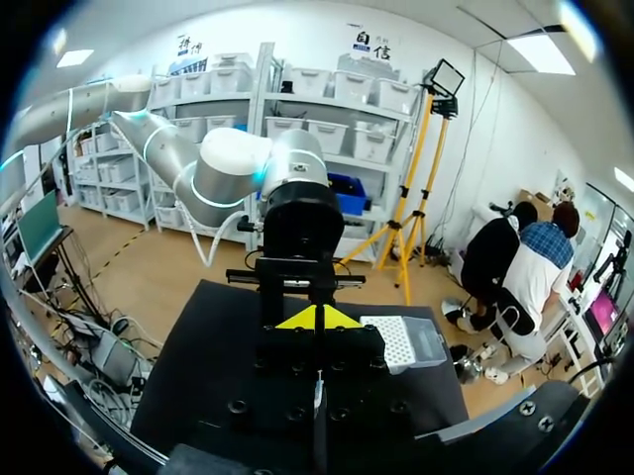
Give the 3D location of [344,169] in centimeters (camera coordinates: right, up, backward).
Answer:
(23.0, 61.8, -201.8)

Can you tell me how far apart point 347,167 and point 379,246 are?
836 millimetres

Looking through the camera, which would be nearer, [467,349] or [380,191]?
[467,349]

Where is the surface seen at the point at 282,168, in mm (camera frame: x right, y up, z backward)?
(-49, 81, -257)

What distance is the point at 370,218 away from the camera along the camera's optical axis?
1682 mm

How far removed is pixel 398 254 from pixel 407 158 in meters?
1.09

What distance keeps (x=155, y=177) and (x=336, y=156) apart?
5.812ft

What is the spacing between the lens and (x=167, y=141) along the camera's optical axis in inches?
11.35

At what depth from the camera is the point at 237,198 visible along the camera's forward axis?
309 millimetres

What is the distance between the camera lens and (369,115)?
161.4cm

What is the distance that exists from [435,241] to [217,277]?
94.10 inches

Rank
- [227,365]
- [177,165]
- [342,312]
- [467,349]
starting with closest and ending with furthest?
[177,165] → [227,365] → [342,312] → [467,349]

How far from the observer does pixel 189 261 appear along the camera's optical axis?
1.59 m

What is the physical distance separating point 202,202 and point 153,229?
7.762 ft

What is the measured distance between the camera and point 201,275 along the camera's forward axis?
1490 millimetres

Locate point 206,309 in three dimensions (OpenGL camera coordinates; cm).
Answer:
(-28.6, -19.4, -44.0)

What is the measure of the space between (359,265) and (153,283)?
1.89m

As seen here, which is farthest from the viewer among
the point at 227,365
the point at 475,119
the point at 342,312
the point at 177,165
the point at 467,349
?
the point at 475,119

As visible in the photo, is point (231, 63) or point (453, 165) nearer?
point (231, 63)

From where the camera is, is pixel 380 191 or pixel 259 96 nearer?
pixel 259 96

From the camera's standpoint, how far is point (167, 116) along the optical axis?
1.57 m

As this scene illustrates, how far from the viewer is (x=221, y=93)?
48.54 inches

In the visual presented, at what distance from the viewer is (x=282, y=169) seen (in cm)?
25.6
